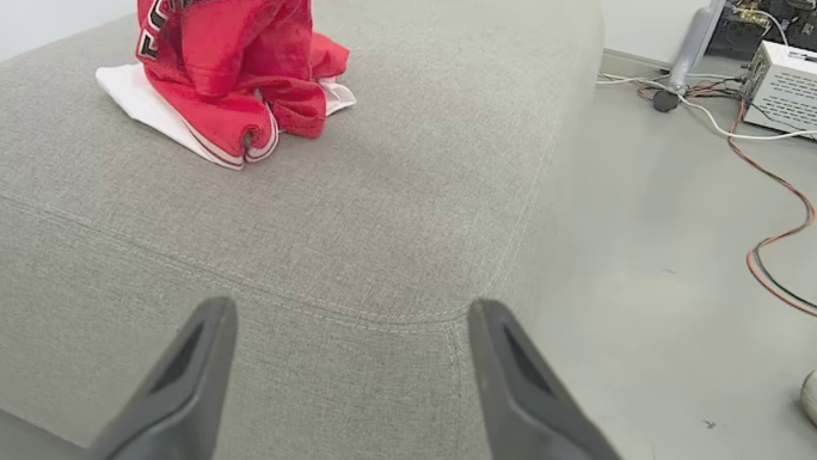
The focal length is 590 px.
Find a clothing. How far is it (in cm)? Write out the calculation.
Position in the image: (233, 54)
Edge pixels: (144, 69), (309, 2)
Apparent size = √((309 − 144)² + (69 − 2)²) = 178 px
Physical size ≈ 12.2 cm
Depth = focal length × physical size ÷ apparent size = 590 × 12.2 ÷ 178 = 40.4 cm
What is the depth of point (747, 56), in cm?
182.1
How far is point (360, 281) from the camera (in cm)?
34.5
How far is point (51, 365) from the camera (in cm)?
42.2
